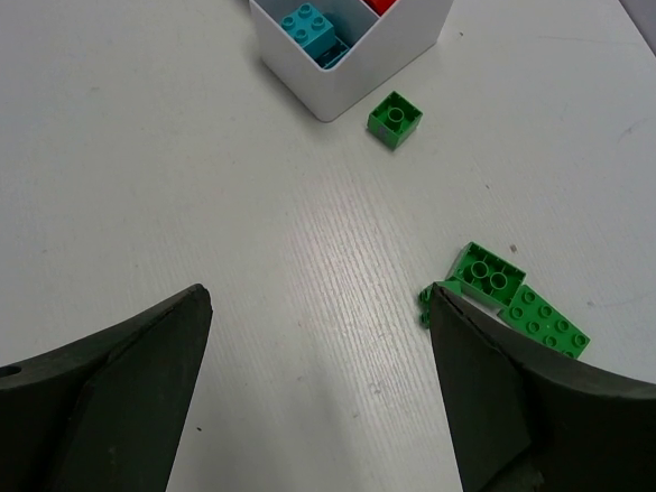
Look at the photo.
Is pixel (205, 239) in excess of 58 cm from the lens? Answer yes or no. No
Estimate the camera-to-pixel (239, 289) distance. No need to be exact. 34 cm
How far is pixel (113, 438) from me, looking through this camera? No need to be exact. 9 cm
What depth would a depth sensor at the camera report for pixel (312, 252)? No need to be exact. 35 cm
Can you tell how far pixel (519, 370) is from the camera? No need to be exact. 8 cm
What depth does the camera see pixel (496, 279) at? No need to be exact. 33 cm
